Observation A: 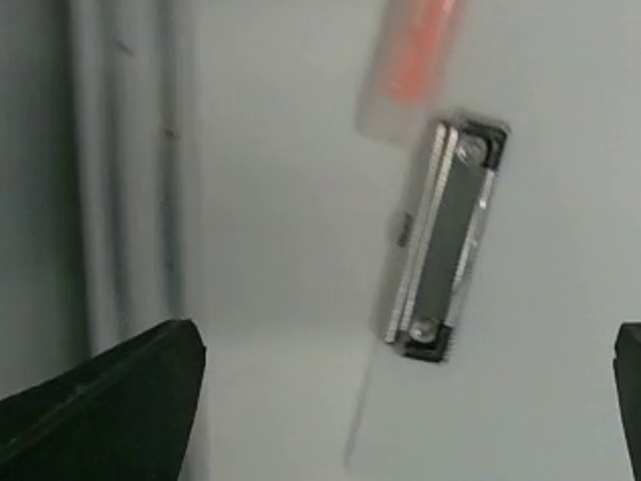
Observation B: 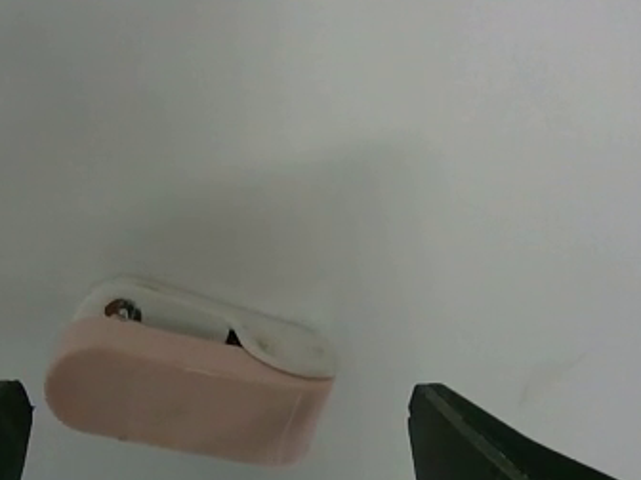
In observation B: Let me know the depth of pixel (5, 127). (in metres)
0.174 m
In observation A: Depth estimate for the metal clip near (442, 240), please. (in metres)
0.295 m
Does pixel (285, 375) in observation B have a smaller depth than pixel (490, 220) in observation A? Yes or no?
yes
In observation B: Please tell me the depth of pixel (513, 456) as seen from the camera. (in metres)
0.103 m
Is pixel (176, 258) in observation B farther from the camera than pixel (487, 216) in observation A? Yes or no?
no
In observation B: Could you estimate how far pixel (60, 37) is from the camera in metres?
0.170 m
